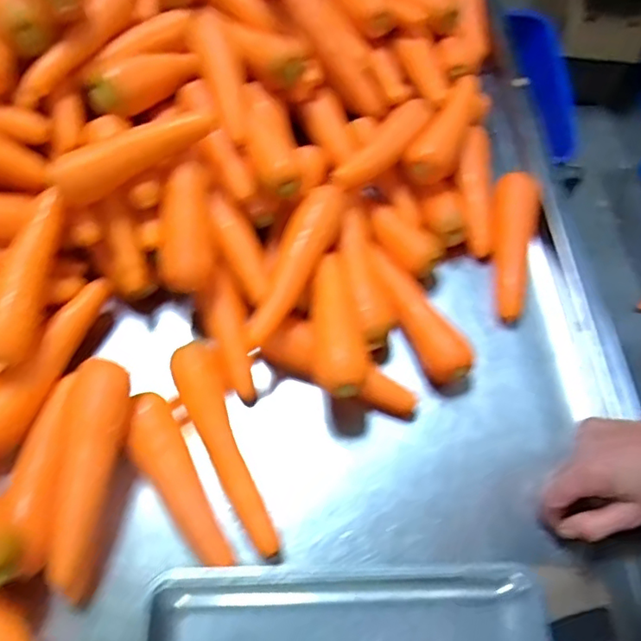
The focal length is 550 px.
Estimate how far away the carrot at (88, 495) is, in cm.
42.6
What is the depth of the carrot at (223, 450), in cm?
46.8
